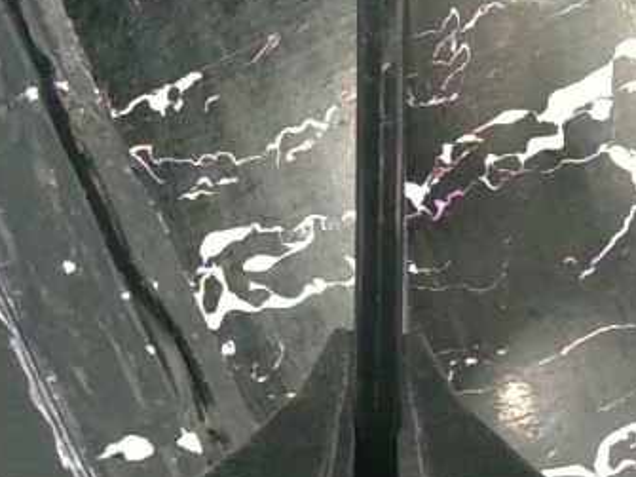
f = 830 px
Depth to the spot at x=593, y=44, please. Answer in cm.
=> 28.8 cm
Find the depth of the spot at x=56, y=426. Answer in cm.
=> 40.5 cm
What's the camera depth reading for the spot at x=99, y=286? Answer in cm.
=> 38.3 cm
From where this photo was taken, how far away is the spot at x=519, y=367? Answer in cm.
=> 32.6 cm
